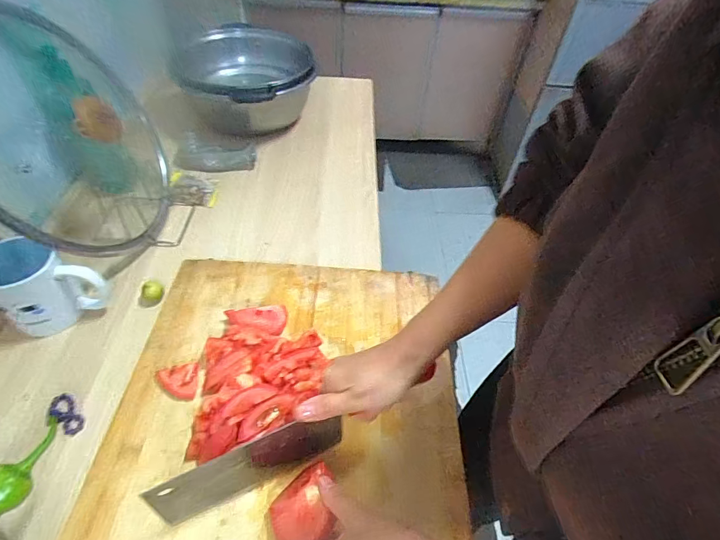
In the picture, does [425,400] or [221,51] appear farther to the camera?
[221,51]

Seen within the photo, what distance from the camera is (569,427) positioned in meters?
0.154

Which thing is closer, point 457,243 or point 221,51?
point 221,51

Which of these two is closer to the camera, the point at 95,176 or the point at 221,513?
the point at 221,513

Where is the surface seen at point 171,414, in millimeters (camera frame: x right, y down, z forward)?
(-200, 153, 429)

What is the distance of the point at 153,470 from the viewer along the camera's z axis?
39.2cm

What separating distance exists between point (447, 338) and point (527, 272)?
0.270 ft

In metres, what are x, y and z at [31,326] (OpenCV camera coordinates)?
(-0.391, 0.067, 0.483)

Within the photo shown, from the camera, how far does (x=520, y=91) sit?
1943 mm

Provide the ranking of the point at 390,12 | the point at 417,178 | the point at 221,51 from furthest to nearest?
the point at 417,178 > the point at 390,12 > the point at 221,51

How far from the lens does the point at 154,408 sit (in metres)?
0.432

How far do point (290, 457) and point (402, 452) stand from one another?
11.4 centimetres

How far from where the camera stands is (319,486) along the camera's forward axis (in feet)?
1.156

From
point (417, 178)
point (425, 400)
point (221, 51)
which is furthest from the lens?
point (417, 178)

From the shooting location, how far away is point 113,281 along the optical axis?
55.9 centimetres

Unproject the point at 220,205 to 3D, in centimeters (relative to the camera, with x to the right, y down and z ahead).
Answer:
(-23.2, -10.7, 67.5)

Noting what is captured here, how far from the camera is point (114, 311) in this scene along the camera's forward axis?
1.750 ft

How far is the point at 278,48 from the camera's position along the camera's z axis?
2.885 feet

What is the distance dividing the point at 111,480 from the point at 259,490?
0.465 ft

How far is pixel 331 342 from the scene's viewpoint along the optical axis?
19.64 inches

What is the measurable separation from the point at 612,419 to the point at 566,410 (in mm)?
15

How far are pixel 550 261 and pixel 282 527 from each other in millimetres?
315

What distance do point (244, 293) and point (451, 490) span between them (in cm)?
33.5
